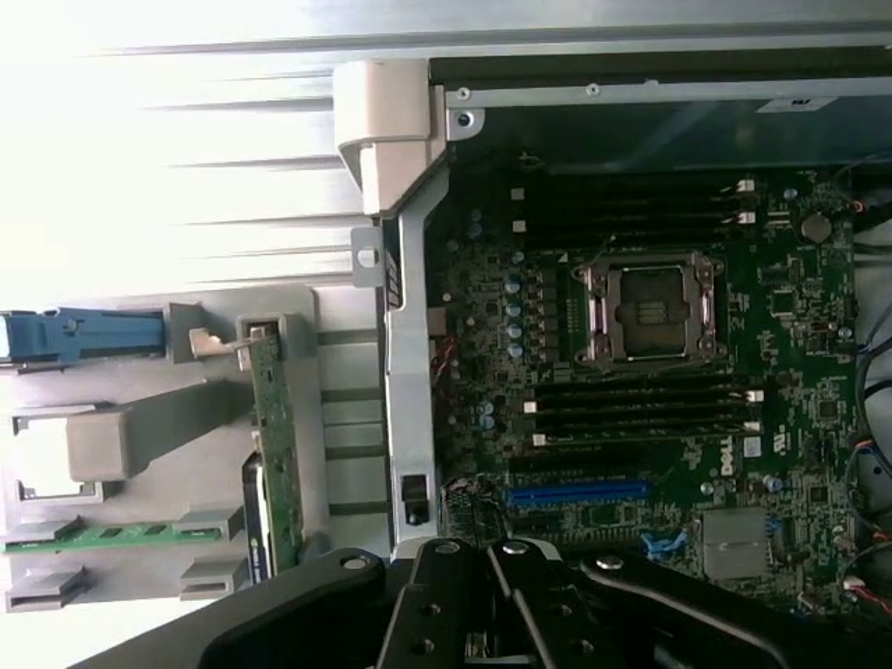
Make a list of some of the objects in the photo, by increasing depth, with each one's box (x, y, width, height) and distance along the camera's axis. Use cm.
- gray plastic block: [66, 380, 185, 102]; 23.0 cm
- blue plastic part: [0, 308, 164, 57]; 23.8 cm
- gray plastic block: [163, 302, 42, 63]; 34.1 cm
- gray plastic block: [6, 569, 82, 43]; 34.6 cm
- gray plastic block: [236, 312, 80, 50]; 34.8 cm
- gray plastic block: [0, 517, 82, 28]; 34.9 cm
- gray plastic block: [180, 558, 68, 43]; 35.1 cm
- gray plastic block: [173, 506, 71, 35]; 35.2 cm
- green RAM stick: [0, 523, 220, 30]; 35.2 cm
- blue plastic part: [641, 531, 46, 31]; 35.5 cm
- green motherboard: [426, 171, 430, 442]; 36.1 cm
- blue plastic part: [507, 481, 142, 26]; 36.3 cm

